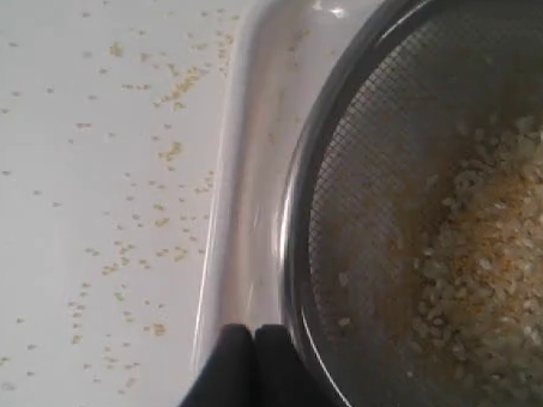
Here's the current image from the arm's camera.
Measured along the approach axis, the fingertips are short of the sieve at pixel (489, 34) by 11.4 centimeters.
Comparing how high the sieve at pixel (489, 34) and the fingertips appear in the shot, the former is higher.
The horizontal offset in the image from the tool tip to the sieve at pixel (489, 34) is 8.3 centimeters right.
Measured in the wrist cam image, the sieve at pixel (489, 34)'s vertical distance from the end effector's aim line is 5.7 centimeters up.
